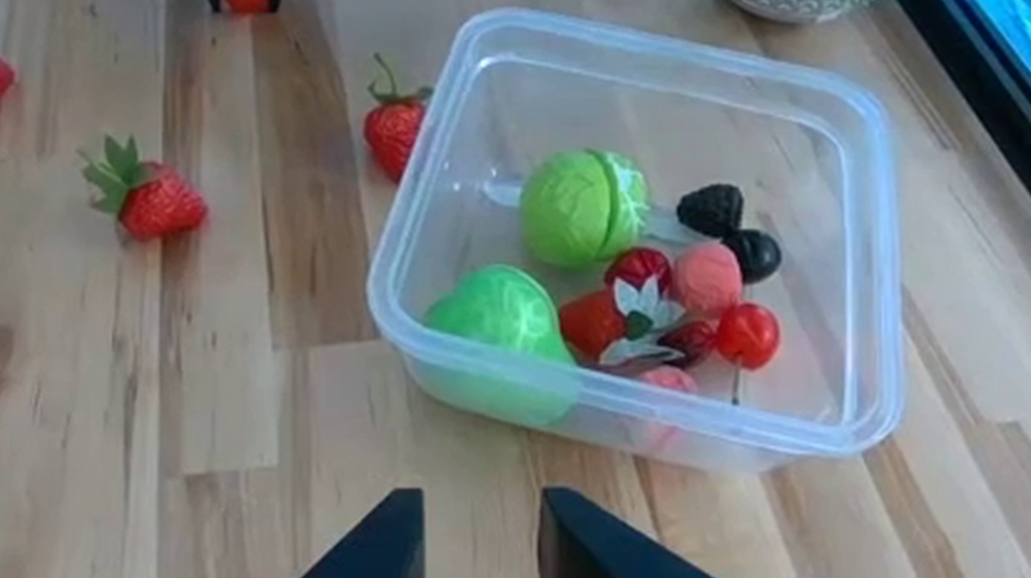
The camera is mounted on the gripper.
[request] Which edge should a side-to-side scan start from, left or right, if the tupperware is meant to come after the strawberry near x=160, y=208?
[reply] left
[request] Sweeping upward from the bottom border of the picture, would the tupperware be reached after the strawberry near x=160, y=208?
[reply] yes
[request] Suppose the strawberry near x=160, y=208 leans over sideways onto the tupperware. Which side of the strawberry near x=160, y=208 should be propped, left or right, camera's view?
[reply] right
